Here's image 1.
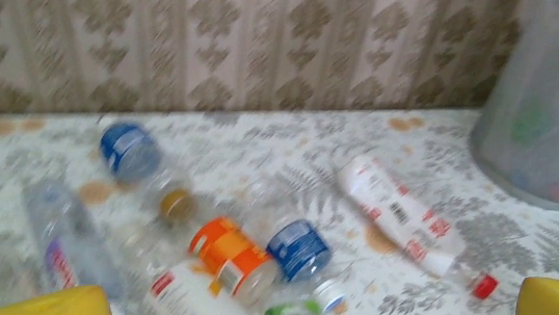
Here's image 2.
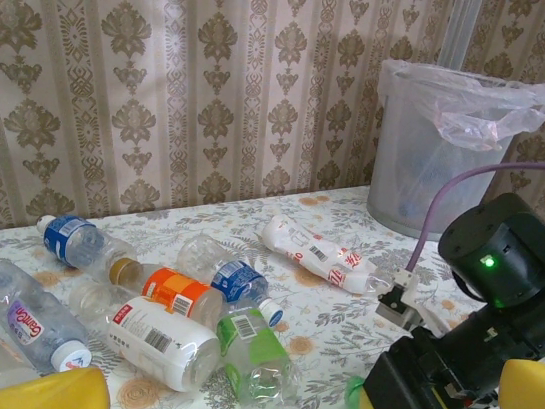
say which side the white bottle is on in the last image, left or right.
left

